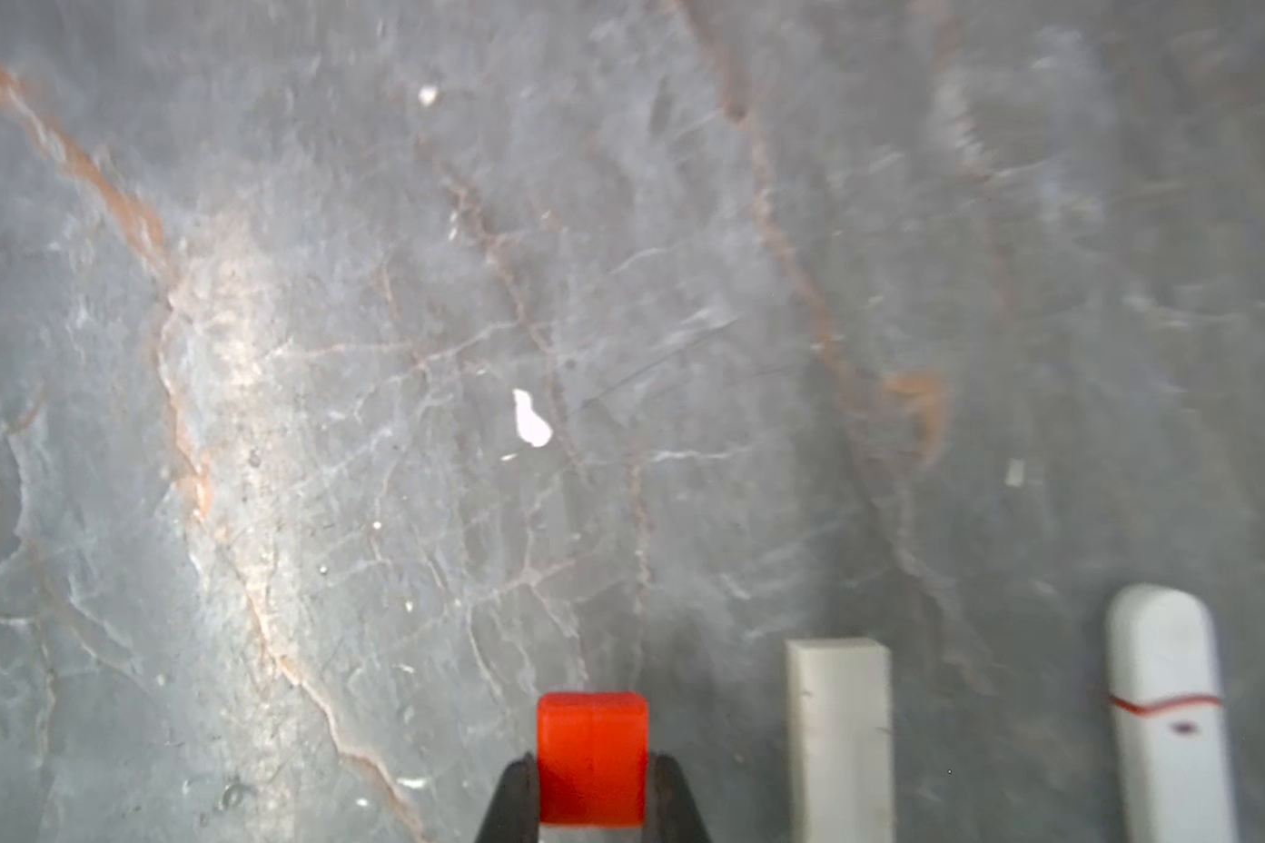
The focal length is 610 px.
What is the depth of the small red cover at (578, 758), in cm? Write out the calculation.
Physical size ≈ 1.6 cm
Edges: (537, 758), (646, 760)
Size in pixels = √((646 - 537)² + (760 - 758)²) = 109 px
Distance from the camera = focal length × physical size / size in pixels = 610 × 1.6 / 109 = 9.0 cm
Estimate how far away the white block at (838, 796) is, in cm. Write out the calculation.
Physical size ≈ 2.0 cm
Edges: (792, 798), (893, 795)
Size in pixels = √((893 - 792)² + (798 - 795)²) = 101 px
Distance from the camera = focal length × physical size / size in pixels = 610 × 2.0 / 101 = 12.1 cm
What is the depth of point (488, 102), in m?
0.125
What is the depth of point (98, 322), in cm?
11.9
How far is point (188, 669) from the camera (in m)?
0.119
